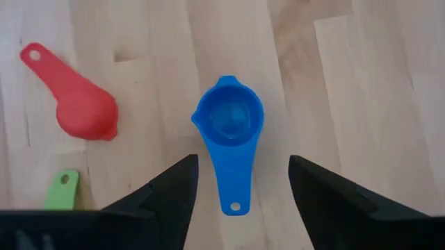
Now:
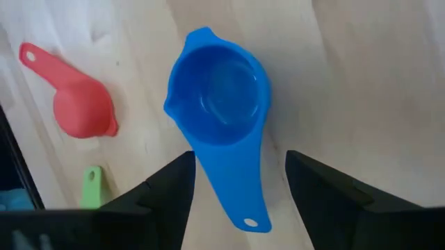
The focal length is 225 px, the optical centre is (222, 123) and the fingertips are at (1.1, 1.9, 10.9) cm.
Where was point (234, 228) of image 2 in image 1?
[217, 213]
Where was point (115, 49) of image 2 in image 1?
[136, 71]
